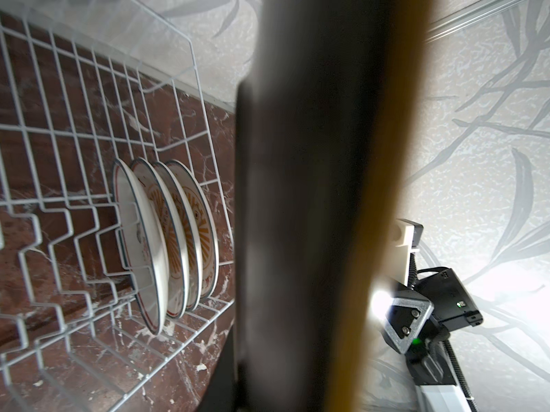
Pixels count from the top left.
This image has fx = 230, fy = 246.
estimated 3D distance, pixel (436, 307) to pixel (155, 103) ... 23 inches.
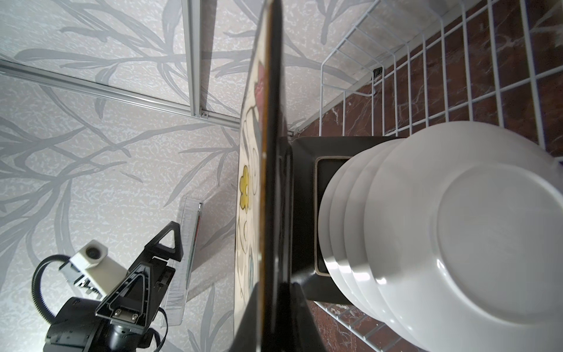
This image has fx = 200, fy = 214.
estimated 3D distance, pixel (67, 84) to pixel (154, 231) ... 20 inches.
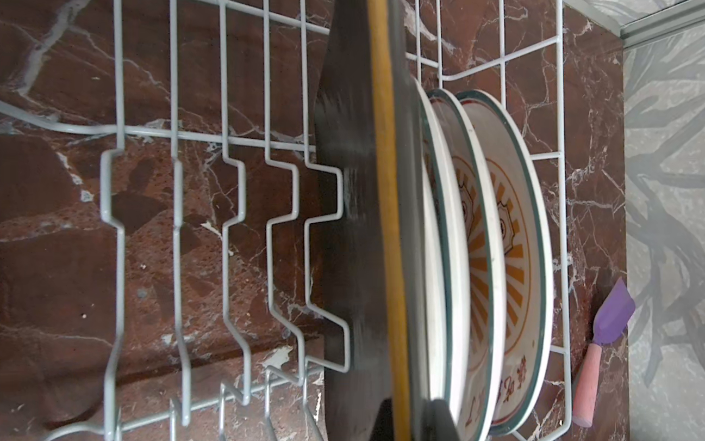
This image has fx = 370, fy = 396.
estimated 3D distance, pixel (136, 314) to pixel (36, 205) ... 3 inches.
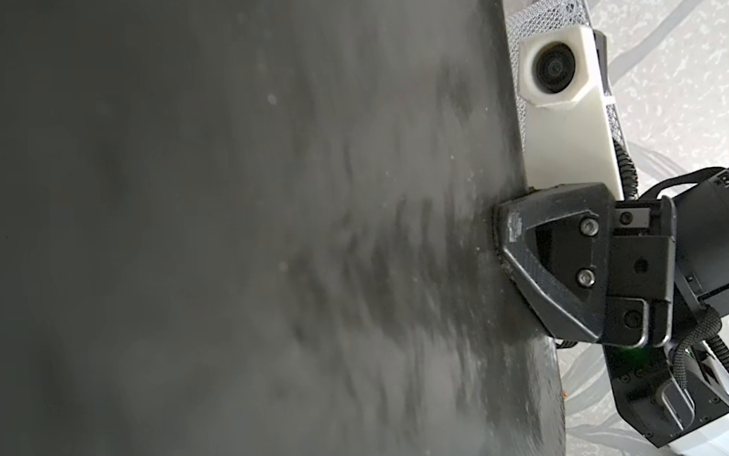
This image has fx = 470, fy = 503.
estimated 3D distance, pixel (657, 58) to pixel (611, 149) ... 19 inches.
